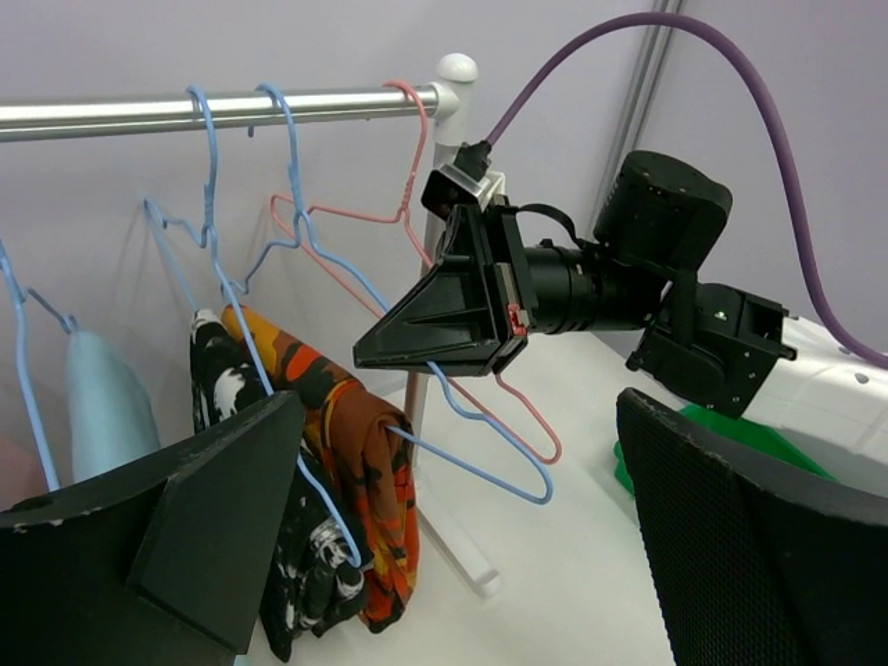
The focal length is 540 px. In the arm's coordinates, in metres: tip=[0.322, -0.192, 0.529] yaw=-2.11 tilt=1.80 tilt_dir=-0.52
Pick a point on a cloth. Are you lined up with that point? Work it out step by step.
Cloth: pixel (368, 461)
Where the gripper would land if lowered vertically: below the picture
Offset right in the picture: about -0.045 m
Offset up in the picture: about 0.156 m
Picture right, in the arm's axes = (cos(yaw), sin(yaw)) = (cos(-2.11), sin(-2.11)) = (-0.513, -0.858)
Picture up, in the arm's axes = (-sin(yaw), cos(yaw)) = (0.858, -0.513)
Move = offset right * picture right + offset up * picture up = -0.045 * (-0.513, -0.858) + 0.156 * (0.858, -0.513) = (0.157, -0.041) m
Target = tip + move = (0.322, -0.192) + (0.157, -0.041) = (0.479, -0.233) m
Distance to move = sqrt(0.157^2 + (-0.041)^2) = 0.162 m
Lined up (within 0.02 m)? 0.162 >= 0.02, so no
